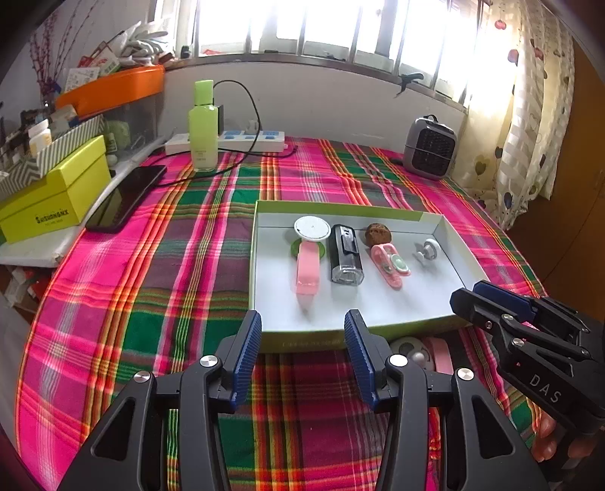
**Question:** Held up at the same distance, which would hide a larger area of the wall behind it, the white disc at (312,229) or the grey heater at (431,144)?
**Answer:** The grey heater

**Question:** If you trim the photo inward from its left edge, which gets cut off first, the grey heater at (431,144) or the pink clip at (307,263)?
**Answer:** The pink clip

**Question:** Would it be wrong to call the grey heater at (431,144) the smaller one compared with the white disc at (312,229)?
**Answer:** Yes

